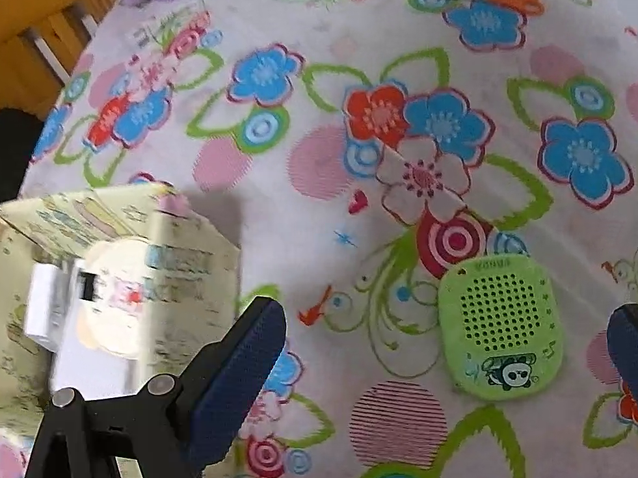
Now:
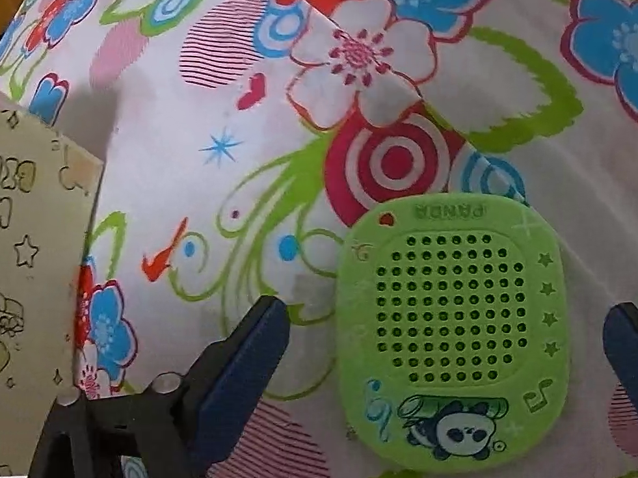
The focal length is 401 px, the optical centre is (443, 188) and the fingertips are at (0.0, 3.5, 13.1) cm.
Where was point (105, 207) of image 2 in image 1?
[253, 281]
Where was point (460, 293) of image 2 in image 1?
[504, 304]
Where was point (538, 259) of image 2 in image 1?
[539, 282]
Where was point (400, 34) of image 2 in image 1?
[445, 163]
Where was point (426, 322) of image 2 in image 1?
[489, 320]
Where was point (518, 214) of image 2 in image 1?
[526, 261]
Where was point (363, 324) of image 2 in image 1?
[457, 326]
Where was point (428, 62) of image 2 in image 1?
[464, 181]
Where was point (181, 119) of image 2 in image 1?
[305, 220]
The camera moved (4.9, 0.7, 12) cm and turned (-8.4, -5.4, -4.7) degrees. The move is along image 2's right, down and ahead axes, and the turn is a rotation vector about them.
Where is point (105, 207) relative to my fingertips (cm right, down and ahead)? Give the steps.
In image 1: (253, 281)
Lens distortion: too large to triangulate
Estimated depth ≈ 13.5 cm
Right of the camera ≈ -15.5 cm
Down from the camera ≈ 0.9 cm
Offset = (right, down, depth) − fingertips = (-15.5, 0.9, 13.5) − (0.0, 3.5, 13.1) = (-15.5, -2.6, 0.4) cm
Between the fingers? no
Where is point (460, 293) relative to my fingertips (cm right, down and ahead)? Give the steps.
In image 1: (504, 304)
Lens distortion: small
Without the rotation = (504, 304) rotated by (8.4, 5.4, 4.7) degrees = (533, 250)
Disparity in x = 533 − 460 = 73 px
Pixels from centre = 533 − 443 = 90 px
Depth = (focal length × move right − pixels from centre × move ahead) / disparity = (401 × 4.9 − 90 × 12) / 73 = (1964.9 − 1080) / 73 = 884.9 / 73 = 12.1 cm
Right of the camera = (x − centre x) × depth / focal length = (460 − 443) × 12.1 / 401 = 0.5 cm
Down from the camera = (y − centre y) × depth / focal length = (293 − 188) × 12.1 / 401 = 3.2 cm
Offset = (right, down, depth) − fingertips = (0.5, 3.2, 12.1) − (0.0, 3.5, 13.1) = (0.5, -0.3, -1.0) cm
Between the fingers? yes
